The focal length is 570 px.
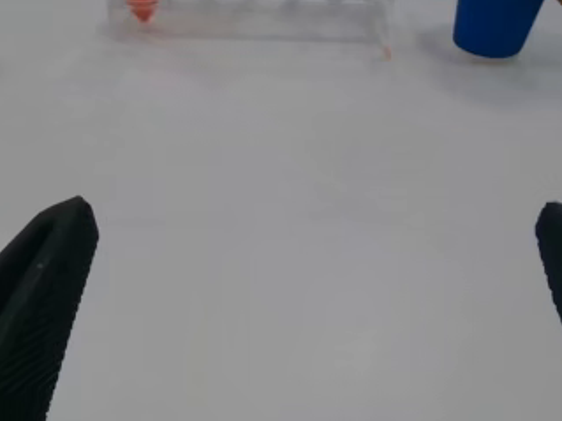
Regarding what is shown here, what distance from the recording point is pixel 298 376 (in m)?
0.256

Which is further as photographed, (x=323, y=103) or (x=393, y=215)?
(x=323, y=103)

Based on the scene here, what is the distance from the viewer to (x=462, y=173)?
0.376 meters

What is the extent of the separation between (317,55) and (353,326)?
0.290 meters

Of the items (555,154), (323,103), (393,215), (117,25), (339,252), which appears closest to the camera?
(339,252)

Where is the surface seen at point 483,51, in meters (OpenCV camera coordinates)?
(0.171, -0.133, 0.491)

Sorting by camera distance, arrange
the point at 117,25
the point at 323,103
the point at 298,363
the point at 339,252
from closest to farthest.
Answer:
the point at 298,363, the point at 339,252, the point at 323,103, the point at 117,25

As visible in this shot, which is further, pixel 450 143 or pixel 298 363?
pixel 450 143

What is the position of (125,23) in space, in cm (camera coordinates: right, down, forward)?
(-13.9, -16.7, 52.1)

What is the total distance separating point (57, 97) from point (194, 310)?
237 millimetres

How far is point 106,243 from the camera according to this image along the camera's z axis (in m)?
0.316

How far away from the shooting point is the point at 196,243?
31.9 cm

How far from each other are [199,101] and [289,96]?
2.70 inches

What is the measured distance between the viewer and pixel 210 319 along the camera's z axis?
0.279 m

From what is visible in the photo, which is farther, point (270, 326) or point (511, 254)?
point (511, 254)

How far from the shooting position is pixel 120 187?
1.161ft

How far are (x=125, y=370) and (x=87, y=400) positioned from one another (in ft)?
0.068

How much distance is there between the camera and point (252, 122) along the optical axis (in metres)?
0.415

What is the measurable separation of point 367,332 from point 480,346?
0.177 ft

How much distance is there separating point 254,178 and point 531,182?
178mm

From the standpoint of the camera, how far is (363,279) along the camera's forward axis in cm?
30.2

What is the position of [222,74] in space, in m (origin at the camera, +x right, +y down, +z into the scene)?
(-0.047, -0.108, 0.466)

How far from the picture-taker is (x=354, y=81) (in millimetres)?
465
